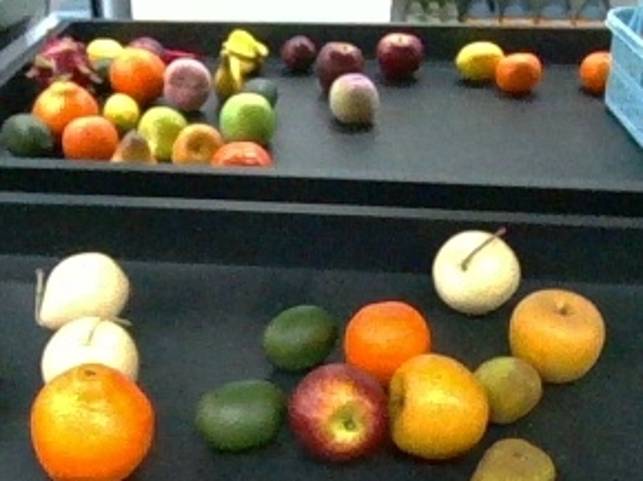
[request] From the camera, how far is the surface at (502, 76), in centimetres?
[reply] 168.7 centimetres.
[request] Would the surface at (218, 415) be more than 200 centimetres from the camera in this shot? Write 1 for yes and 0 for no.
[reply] 0
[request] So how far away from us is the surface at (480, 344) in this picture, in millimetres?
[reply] Roughly 901 millimetres.
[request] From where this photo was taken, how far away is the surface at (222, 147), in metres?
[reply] Its depth is about 1.338 metres.
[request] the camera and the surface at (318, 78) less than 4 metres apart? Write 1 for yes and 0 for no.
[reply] 1
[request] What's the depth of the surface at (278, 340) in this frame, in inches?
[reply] Around 33.0 inches.
